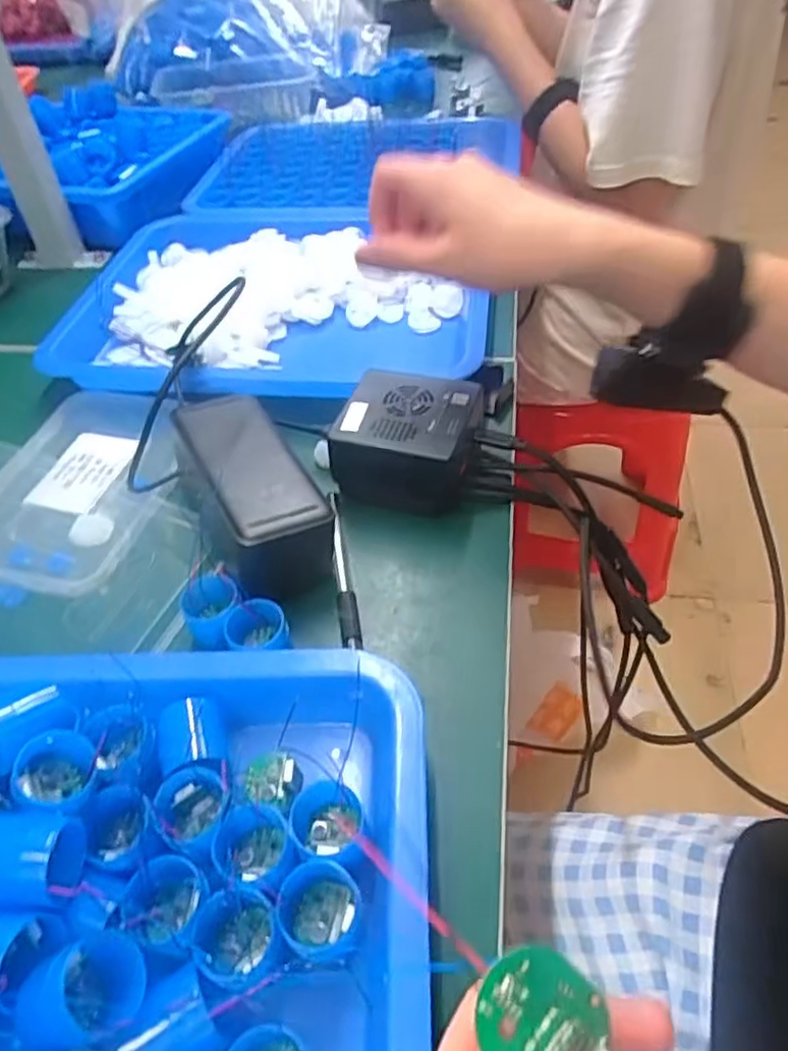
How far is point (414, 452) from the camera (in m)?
0.395
